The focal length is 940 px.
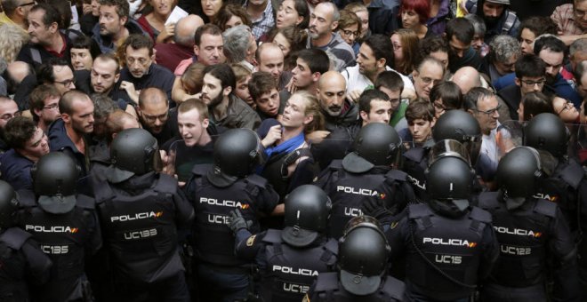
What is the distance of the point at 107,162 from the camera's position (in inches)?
293

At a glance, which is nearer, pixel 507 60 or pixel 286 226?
pixel 286 226

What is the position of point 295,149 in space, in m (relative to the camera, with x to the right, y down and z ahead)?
(0.02, -0.01, 7.67)

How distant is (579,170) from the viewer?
7496 millimetres

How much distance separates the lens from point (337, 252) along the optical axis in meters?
6.08

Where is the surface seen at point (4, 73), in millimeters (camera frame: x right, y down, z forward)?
(-2900, -782, 9469)

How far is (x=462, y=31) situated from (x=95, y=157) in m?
4.49

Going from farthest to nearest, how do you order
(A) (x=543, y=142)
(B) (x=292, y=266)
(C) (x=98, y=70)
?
(C) (x=98, y=70)
(A) (x=543, y=142)
(B) (x=292, y=266)

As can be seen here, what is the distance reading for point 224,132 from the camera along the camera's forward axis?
7.45m

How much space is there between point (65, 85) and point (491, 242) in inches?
172

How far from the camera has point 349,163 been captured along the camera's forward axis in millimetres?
7086

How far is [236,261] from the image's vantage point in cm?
726

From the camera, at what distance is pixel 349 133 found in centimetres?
799

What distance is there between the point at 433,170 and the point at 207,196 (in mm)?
1723

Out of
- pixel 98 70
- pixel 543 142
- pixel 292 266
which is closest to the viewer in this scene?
pixel 292 266

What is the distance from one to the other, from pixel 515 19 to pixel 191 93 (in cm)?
442

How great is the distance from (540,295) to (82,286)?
3414 mm

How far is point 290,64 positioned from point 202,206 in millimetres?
2895

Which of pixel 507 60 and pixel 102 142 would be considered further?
pixel 507 60

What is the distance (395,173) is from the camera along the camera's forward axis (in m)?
7.15

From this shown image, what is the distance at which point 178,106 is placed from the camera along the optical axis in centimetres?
841

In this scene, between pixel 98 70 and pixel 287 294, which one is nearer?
pixel 287 294

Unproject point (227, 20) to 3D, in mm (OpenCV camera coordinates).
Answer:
(-740, -1455, 10523)
